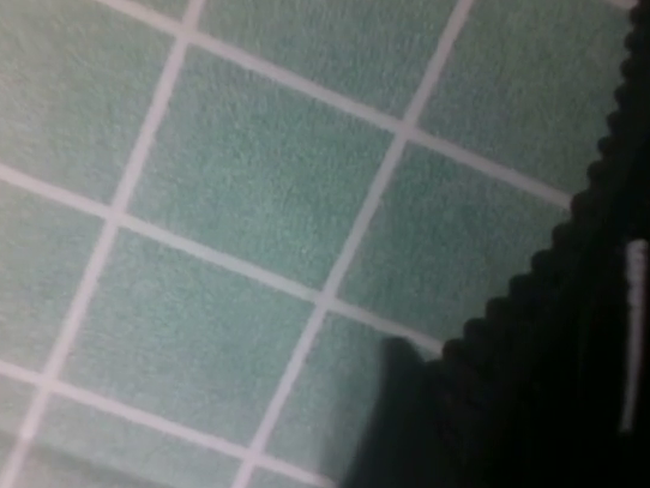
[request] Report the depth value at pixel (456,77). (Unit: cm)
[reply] 15.0cm
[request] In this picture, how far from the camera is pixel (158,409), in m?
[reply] 0.159m
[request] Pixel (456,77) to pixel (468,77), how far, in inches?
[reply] 0.1in
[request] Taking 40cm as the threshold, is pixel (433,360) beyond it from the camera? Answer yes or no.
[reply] No
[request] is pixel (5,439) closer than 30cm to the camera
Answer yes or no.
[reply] Yes
